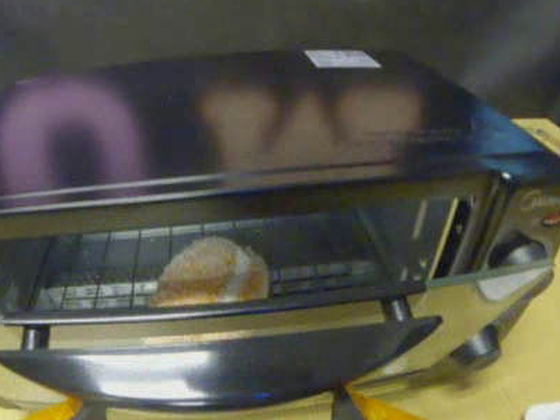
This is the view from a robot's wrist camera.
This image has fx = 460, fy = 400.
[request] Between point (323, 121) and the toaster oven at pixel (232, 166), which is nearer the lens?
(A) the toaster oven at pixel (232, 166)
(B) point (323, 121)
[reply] A
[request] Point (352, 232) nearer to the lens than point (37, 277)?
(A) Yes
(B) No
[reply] B
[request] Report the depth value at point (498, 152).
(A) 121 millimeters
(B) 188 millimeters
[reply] B
